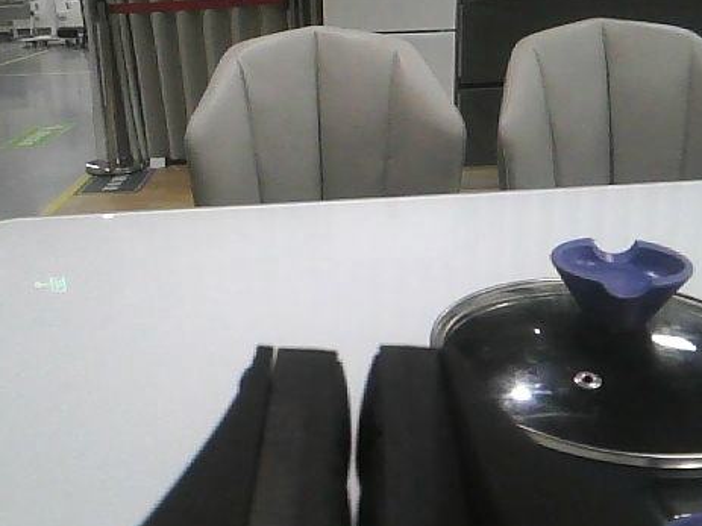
Which is nearer in depth, the surface at (567, 396) or the surface at (614, 140)?
surface at (567, 396)
Which would the camera see as farther away: the surface at (475, 396) or the surface at (696, 126)?
surface at (696, 126)
Does the surface at (293, 426) lie farther from the camera than the surface at (97, 432)?
No
What's the distance from my viewpoint to the surface at (12, 432) (cm)? A rough figure will do. Number only.
47
